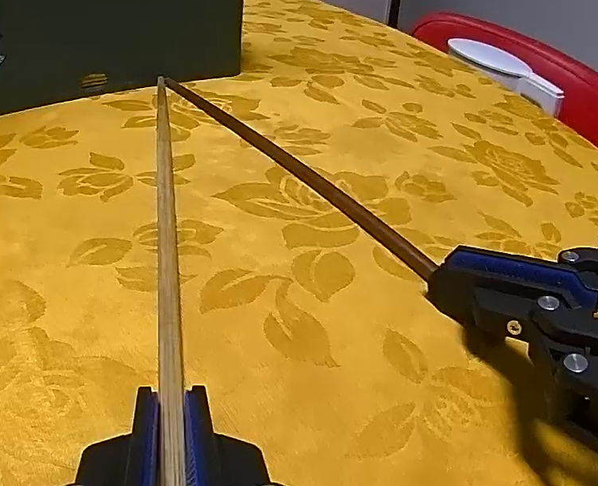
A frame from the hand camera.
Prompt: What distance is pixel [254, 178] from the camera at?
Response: 22.5 centimetres

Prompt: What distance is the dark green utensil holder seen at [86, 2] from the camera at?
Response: 24.3 centimetres

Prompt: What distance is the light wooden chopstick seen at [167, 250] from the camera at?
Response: 17.4 centimetres

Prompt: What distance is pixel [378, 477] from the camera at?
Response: 12.2 centimetres

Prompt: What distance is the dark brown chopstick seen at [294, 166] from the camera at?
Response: 23.9 centimetres

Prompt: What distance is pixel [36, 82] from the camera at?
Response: 25.5 centimetres

